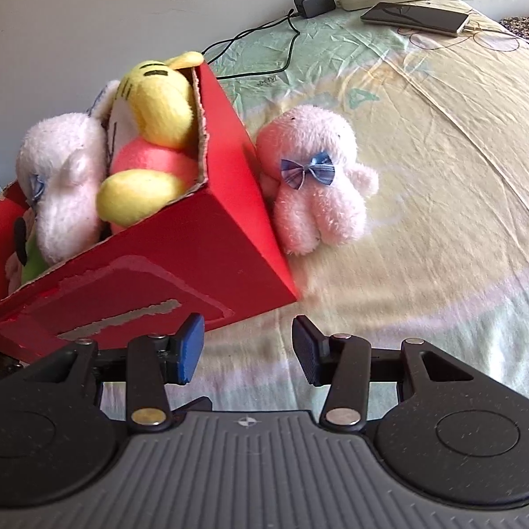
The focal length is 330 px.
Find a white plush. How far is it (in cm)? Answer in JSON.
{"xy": [66, 191], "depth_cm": 17.9}
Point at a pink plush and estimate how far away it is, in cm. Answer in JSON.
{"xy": [314, 186], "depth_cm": 23.8}
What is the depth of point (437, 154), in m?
0.252
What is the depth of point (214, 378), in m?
0.233
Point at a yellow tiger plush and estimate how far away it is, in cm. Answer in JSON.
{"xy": [154, 102], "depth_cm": 17.6}
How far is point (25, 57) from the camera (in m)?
0.532
